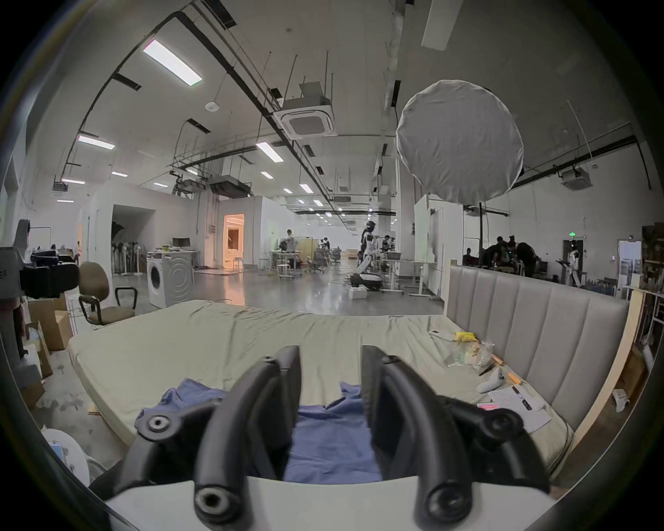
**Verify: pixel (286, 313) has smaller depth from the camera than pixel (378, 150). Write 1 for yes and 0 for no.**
1

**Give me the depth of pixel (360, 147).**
6.75 m

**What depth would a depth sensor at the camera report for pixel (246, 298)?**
3.56 m

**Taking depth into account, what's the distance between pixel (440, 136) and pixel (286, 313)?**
1.51 m

